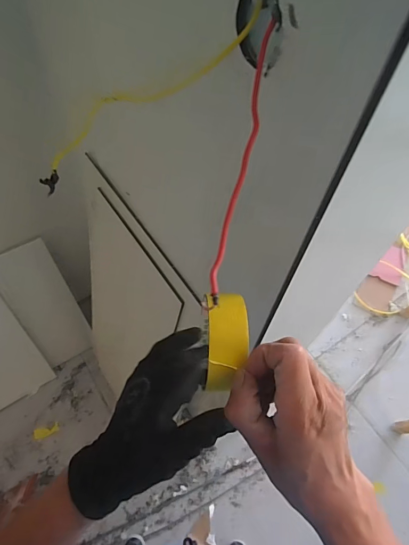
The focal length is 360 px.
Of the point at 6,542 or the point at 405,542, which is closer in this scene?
the point at 6,542

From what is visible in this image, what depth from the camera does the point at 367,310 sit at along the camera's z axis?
157.9cm

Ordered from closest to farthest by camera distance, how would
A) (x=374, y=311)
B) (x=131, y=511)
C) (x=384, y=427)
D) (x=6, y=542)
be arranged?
(x=6, y=542) < (x=131, y=511) < (x=384, y=427) < (x=374, y=311)

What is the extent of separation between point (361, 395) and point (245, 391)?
137.6 centimetres

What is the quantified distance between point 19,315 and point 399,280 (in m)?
1.57

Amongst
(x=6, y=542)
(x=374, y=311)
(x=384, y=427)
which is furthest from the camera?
(x=374, y=311)

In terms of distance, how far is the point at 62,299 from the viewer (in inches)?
53.12

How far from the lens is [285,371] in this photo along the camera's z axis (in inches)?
9.37

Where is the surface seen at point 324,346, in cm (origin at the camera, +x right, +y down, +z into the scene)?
(51.1, 31.6, 153.3)

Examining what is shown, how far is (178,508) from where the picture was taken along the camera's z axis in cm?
121.7

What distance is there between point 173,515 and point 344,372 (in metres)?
0.82

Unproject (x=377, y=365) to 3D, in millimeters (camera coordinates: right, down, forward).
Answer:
(700, 379, 1459)

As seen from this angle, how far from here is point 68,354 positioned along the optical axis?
1463 mm

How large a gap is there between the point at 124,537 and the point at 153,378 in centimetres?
118.2

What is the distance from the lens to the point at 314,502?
0.24 meters

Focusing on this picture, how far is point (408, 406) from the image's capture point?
1397 mm

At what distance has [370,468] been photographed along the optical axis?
52.17 inches

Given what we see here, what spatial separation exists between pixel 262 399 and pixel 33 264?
1191 mm

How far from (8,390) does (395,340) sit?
156.4 centimetres

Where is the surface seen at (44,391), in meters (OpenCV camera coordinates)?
(-0.633, 0.471, 1.424)

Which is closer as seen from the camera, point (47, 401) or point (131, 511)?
point (131, 511)

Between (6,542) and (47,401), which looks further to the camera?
(47,401)

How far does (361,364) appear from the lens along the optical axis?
1457mm
